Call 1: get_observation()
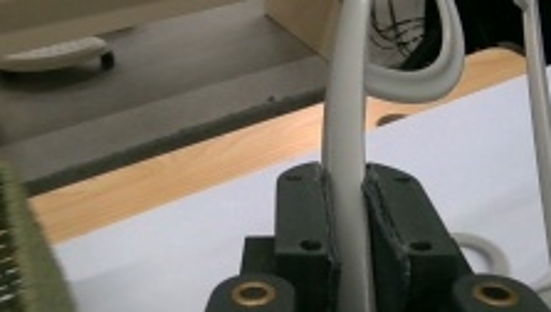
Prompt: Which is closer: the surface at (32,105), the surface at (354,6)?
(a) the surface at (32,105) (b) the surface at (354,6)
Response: b

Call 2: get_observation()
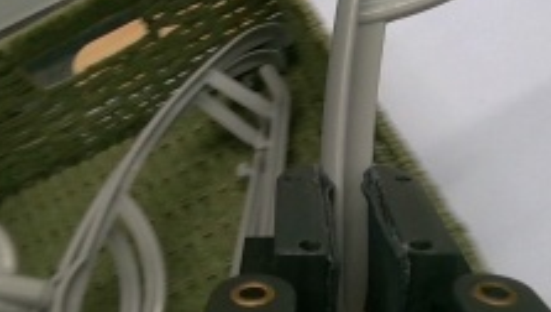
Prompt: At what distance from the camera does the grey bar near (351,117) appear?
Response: 4 inches.

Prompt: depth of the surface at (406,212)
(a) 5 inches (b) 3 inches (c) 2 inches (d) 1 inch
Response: b

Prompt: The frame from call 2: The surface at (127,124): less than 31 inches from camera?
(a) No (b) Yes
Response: b

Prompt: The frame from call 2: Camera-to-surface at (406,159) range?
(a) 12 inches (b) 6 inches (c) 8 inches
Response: c

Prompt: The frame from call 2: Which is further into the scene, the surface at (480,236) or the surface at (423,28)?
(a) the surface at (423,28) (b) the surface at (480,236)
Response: a

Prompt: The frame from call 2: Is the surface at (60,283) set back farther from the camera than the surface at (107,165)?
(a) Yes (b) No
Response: b

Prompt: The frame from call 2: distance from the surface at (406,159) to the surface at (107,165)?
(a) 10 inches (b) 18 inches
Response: a

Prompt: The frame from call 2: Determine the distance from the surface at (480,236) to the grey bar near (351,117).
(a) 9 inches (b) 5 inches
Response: a

